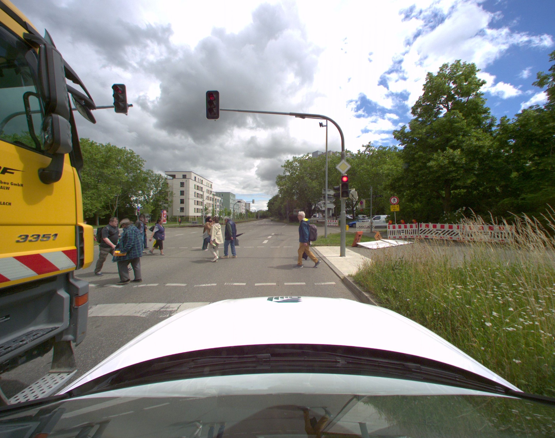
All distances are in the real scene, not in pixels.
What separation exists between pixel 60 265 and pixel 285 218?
60945 mm

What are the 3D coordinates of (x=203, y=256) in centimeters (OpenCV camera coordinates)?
(-315, 155, 838)

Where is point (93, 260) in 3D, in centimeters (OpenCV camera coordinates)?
(-156, 35, 172)

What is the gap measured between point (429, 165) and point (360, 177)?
20674 millimetres

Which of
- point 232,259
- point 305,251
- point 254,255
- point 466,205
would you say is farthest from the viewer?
point 466,205

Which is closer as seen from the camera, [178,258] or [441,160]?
[178,258]

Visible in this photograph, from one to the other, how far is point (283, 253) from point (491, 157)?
13976 mm

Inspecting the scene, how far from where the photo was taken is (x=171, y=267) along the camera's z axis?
6.76 m

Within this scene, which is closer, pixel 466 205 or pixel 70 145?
pixel 70 145

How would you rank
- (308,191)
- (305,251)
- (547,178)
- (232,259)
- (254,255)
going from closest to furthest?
1. (305,251)
2. (232,259)
3. (254,255)
4. (547,178)
5. (308,191)

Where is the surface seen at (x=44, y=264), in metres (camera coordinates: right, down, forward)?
(-1.66, 0.32, 1.46)

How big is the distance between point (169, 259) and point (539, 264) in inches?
368

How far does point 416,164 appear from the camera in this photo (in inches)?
570

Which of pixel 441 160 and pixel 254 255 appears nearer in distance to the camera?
pixel 254 255

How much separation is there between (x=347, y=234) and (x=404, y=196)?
8.45 meters

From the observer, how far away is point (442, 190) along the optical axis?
59.2 ft

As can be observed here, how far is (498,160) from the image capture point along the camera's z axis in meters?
12.6

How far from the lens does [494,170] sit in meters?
12.3

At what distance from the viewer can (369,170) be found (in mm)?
31760

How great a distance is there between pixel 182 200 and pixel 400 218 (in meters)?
70.0

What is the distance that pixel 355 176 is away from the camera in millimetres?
34803

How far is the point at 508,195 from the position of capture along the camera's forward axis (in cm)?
1237

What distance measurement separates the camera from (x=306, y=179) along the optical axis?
136 feet
